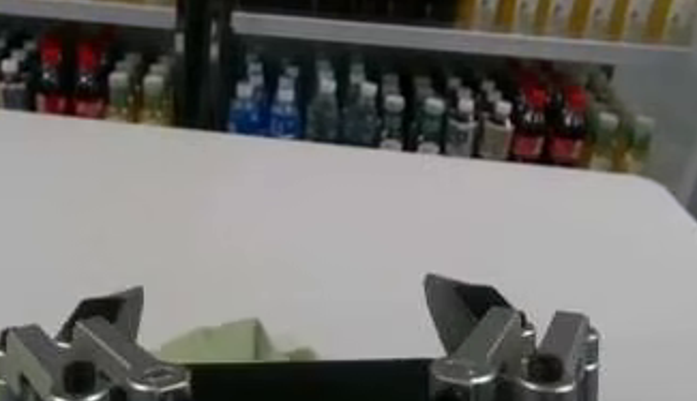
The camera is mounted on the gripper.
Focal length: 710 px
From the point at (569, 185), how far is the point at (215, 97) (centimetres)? 81.5 cm
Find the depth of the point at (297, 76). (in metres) 1.505 m
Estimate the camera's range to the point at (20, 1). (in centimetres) 125.7 cm
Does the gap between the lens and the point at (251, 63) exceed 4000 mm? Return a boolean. False
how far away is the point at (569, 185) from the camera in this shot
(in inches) 26.6 in
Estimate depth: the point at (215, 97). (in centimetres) 132.7 cm
